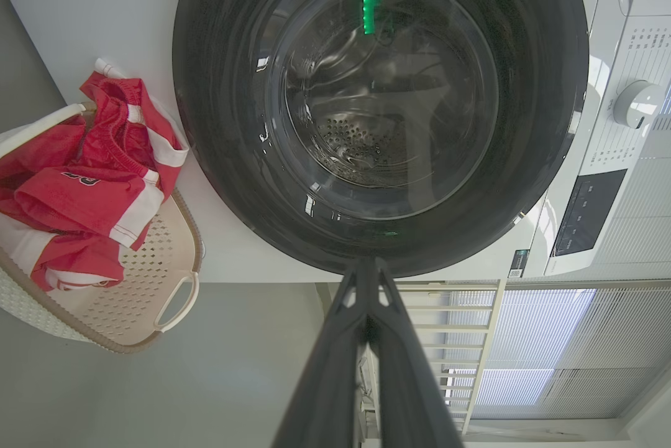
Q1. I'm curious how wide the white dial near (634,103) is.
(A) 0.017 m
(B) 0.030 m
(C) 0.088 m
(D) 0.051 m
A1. D

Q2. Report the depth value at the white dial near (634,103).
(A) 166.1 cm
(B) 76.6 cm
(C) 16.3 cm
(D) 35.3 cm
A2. D

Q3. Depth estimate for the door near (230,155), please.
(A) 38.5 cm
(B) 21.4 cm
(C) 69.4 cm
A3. A

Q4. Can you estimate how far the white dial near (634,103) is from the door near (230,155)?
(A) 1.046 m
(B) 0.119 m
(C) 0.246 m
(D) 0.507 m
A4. D

